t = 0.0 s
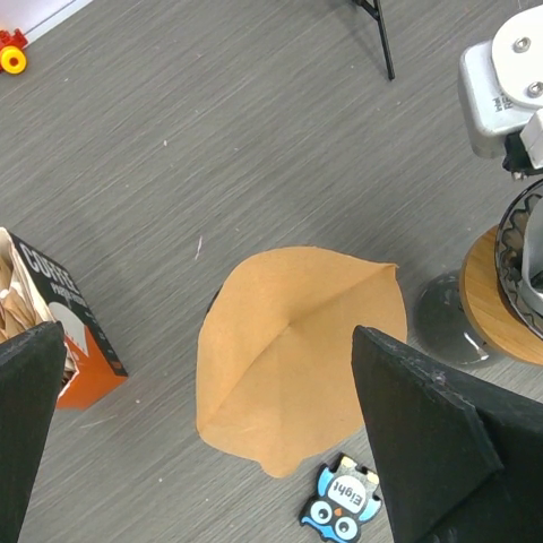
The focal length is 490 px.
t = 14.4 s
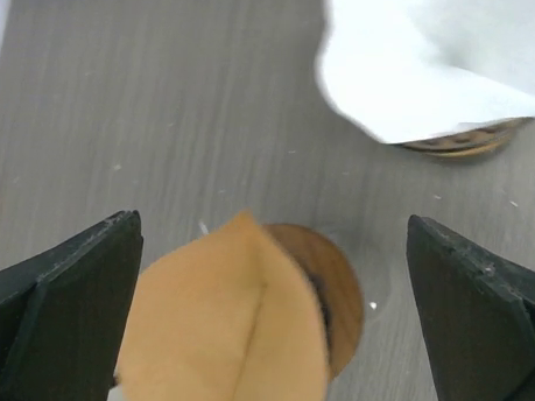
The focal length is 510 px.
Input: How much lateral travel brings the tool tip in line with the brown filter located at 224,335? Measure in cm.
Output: 2.7 to the left
